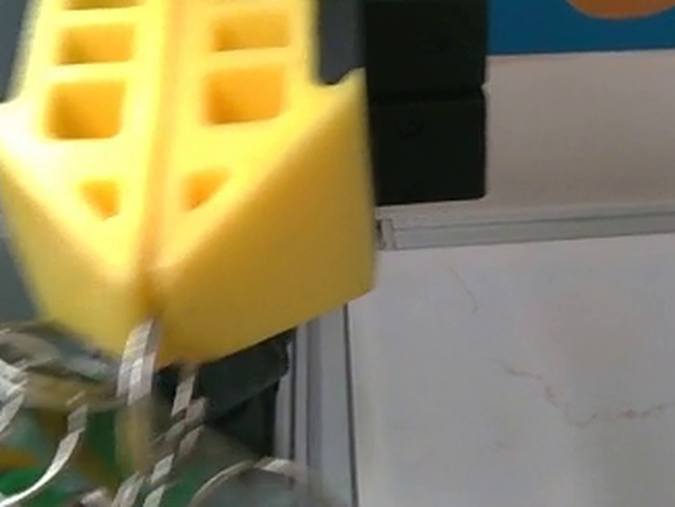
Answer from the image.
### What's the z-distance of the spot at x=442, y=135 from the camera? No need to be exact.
16 cm.

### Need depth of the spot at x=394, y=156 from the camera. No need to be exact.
16 cm.

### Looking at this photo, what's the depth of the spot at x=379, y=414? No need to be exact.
57 cm.

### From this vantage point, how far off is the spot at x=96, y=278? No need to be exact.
9 cm.

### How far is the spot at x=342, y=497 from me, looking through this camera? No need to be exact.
52 cm.

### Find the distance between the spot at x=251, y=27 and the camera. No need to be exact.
11 cm.

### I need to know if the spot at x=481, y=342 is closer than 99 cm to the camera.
Yes.

